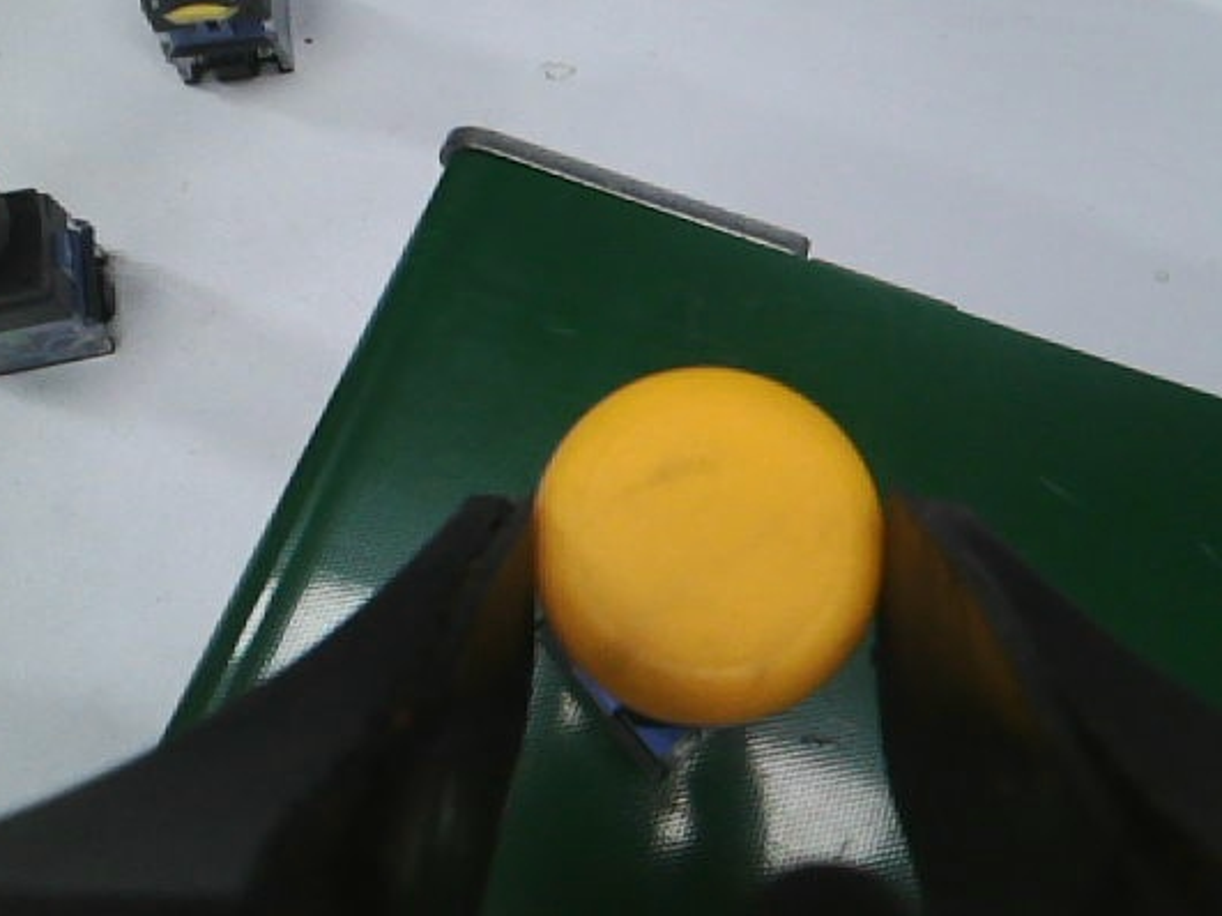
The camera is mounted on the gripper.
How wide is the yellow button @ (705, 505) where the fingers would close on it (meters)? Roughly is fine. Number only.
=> 0.04
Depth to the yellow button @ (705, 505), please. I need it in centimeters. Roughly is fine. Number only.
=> 12
